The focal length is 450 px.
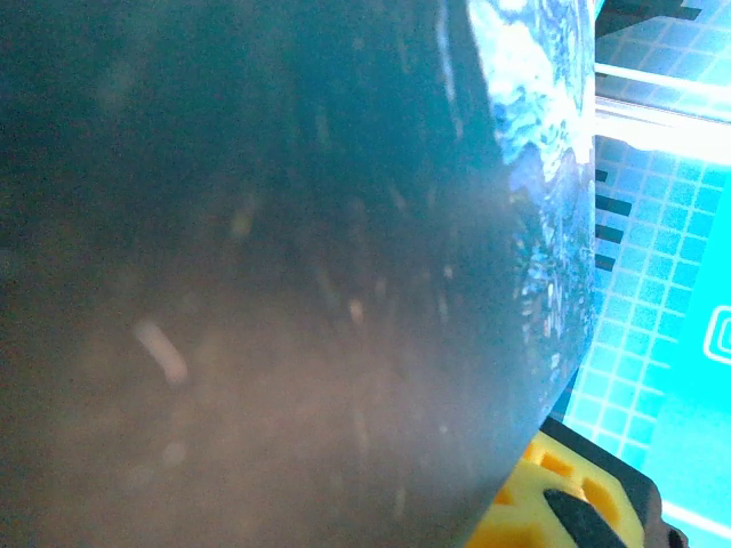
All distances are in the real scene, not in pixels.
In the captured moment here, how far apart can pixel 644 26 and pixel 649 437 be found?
51.8cm

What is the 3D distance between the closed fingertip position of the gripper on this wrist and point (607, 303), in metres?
0.641

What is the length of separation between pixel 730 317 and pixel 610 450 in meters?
0.243

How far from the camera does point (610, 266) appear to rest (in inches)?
25.19

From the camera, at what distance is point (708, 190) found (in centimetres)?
62.8

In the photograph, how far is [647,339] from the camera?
2.017 feet

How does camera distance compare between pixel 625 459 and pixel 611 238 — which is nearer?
pixel 625 459

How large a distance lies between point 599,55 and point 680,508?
601mm

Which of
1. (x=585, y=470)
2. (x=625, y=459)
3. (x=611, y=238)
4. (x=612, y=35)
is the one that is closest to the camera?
(x=585, y=470)

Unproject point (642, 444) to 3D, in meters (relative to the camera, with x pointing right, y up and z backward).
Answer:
(0.375, -0.232, -0.595)

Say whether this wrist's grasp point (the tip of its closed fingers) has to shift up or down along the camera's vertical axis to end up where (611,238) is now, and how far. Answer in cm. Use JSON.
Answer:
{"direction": "up", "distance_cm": 8.6}

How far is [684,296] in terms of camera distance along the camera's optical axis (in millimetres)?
614

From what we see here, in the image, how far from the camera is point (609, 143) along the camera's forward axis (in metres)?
0.664

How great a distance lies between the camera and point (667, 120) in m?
0.620

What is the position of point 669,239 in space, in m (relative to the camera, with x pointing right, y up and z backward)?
(0.435, 0.049, -0.629)

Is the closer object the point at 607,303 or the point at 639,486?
the point at 639,486

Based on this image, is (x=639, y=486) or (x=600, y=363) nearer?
(x=639, y=486)

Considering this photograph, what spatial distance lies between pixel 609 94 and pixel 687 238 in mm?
233

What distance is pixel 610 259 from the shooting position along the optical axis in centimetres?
64.1

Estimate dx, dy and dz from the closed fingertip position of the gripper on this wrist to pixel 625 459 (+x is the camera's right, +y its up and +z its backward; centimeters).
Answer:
(35.1, -21.8, -50.2)

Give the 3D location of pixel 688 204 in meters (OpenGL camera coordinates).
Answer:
(0.463, 0.098, -0.631)

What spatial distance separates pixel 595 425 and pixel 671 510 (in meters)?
0.135

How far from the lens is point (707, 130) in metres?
0.609

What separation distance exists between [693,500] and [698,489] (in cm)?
1.6

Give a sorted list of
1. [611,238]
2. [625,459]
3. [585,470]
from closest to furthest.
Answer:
[585,470], [625,459], [611,238]

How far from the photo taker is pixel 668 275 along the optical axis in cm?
62.2
